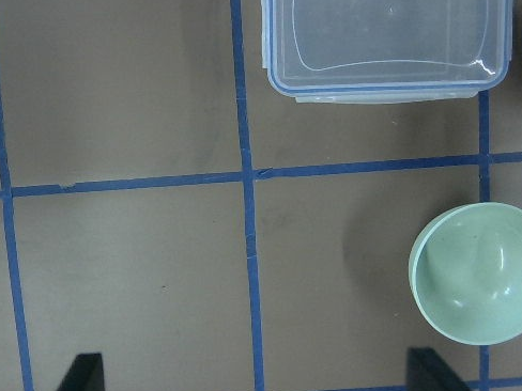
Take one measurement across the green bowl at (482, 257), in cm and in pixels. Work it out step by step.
Actual size ≈ 13.3 cm
Edge pixels: (481, 203), (481, 344)
Size in pixels = 344 − 203 = 141 px
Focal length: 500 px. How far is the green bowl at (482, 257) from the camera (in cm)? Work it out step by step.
Distance = focal length × actual size ÷ size in pixels = 500 × 13.3 ÷ 141 = 47.2 cm
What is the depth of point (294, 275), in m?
0.514
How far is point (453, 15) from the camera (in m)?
0.409
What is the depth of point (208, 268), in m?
0.514
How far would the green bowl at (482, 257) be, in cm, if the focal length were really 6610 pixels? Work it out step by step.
Distance = focal length × actual size ÷ size in pixels = 6610 × 13.3 ÷ 141 = 623.5 cm
